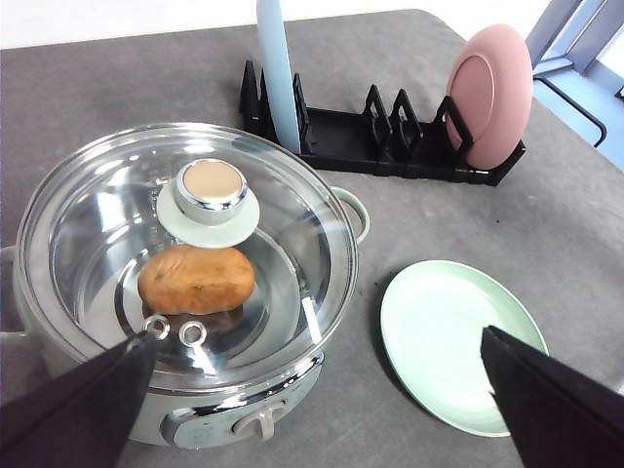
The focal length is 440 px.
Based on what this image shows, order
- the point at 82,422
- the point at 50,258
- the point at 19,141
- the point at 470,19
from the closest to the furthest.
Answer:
the point at 82,422 → the point at 50,258 → the point at 19,141 → the point at 470,19

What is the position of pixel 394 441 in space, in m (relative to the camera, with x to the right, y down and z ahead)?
(0.066, 0.197, 0.422)

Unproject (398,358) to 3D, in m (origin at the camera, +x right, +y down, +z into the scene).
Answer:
(0.078, 0.133, 0.471)

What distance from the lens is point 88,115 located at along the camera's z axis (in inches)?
22.37

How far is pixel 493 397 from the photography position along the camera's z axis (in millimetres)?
98

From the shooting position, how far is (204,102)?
0.65 meters

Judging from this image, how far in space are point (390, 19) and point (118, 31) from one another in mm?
575

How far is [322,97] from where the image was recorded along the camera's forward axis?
0.74 meters

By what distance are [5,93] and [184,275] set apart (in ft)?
1.33

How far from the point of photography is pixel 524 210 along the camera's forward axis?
697 mm

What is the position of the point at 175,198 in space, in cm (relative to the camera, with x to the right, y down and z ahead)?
(-10.3, -2.4, 30.6)

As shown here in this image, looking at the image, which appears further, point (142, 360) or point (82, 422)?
point (142, 360)

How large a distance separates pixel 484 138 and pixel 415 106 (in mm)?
210

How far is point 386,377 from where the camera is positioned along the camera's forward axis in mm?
460

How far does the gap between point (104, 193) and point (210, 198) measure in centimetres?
13.1

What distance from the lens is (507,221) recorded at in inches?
26.31

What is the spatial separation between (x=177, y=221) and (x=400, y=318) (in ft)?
0.97

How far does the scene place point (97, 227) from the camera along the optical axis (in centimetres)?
36.9

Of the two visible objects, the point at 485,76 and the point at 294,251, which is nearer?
the point at 294,251

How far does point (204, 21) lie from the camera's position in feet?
2.50

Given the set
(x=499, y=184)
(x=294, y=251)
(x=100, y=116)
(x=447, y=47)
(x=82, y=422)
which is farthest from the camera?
(x=447, y=47)

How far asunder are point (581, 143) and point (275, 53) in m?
0.69

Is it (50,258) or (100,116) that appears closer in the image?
(50,258)
